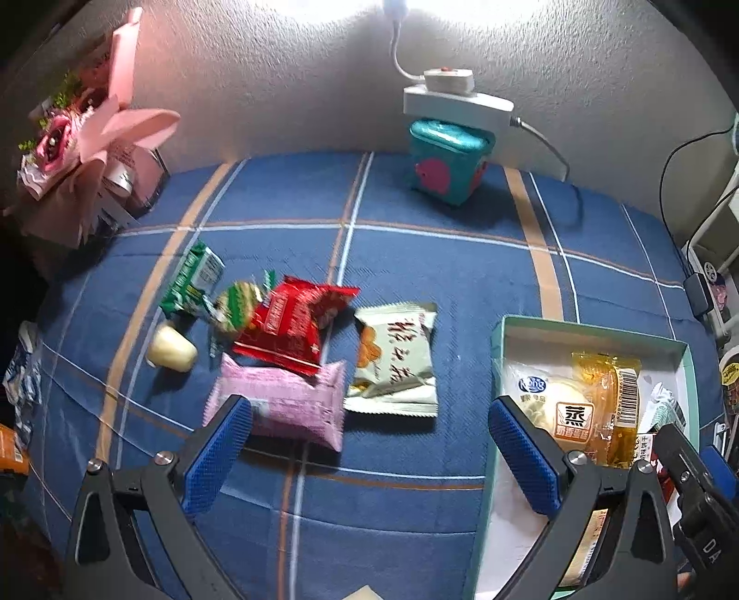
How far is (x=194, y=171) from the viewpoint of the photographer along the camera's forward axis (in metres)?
0.379

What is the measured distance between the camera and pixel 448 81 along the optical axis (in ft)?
0.654

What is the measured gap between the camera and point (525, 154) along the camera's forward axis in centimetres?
31.6

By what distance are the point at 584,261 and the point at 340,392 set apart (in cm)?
30.4

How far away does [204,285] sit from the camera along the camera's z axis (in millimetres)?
240

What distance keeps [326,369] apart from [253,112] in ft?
1.207

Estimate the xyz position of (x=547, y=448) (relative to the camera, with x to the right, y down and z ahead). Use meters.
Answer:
(0.056, 0.041, 0.068)

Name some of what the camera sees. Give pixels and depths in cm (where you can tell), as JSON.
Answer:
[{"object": "pink packet", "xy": [296, 406], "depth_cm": 17.5}, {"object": "round green-striped sweet", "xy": [238, 300], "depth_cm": 22.8}, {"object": "blue checked cloth", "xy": [416, 259], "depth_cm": 26.3}, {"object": "clear wrapper", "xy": [554, 397]}, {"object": "red packet", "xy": [289, 323], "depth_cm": 19.1}, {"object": "green packet", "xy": [192, 277], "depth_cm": 21.8}]

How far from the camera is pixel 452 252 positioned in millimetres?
265

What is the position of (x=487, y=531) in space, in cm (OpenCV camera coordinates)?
(8.8, 15.9, 15.2)

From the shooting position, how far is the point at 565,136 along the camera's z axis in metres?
0.267

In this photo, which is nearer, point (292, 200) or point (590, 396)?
point (590, 396)

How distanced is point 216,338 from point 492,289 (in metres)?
0.252

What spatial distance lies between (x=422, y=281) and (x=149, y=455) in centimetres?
30.7

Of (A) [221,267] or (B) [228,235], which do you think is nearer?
(A) [221,267]

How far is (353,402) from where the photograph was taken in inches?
7.77

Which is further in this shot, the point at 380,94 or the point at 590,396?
the point at 380,94

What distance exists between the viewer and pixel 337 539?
0.158 m
